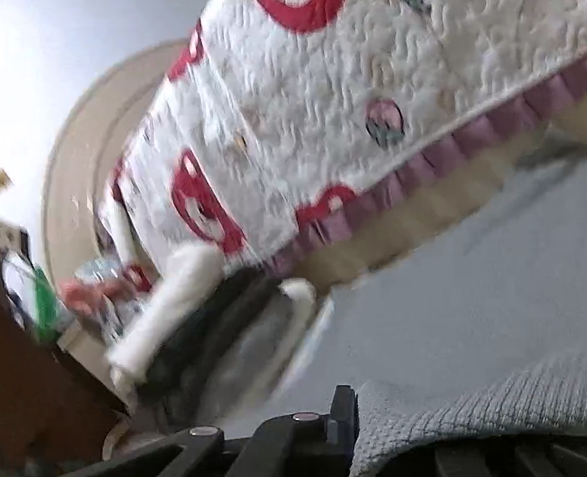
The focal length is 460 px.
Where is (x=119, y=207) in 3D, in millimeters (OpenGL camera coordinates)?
(-489, 93, -1243)

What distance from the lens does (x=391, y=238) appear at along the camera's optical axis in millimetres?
771

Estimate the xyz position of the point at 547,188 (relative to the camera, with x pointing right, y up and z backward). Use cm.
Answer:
(32.0, 7.1, -53.2)

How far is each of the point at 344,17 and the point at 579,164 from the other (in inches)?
14.35

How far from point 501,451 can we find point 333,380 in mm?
542

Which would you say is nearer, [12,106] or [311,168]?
[311,168]

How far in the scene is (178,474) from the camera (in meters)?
0.070

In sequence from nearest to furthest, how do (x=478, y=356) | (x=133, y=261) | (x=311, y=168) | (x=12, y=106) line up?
(x=478, y=356)
(x=311, y=168)
(x=133, y=261)
(x=12, y=106)

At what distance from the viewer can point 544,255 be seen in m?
0.435

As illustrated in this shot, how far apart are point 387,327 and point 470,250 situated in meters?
0.150

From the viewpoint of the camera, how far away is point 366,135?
673mm

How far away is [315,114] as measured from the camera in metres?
0.702

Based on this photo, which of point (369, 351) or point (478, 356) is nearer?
point (478, 356)

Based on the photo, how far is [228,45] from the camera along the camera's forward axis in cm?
74.1

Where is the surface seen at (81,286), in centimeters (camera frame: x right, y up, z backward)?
(-57.7, -11.4, -116.8)

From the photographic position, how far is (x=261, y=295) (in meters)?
0.821

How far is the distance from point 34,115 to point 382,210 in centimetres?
164.9

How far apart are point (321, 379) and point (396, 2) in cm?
51.4

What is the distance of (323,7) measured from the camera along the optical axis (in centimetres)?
59.2

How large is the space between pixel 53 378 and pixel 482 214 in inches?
36.46

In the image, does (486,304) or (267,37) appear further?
(267,37)

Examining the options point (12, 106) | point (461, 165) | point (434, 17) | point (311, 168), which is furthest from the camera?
point (12, 106)

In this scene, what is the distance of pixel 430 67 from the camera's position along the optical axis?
1.822 ft
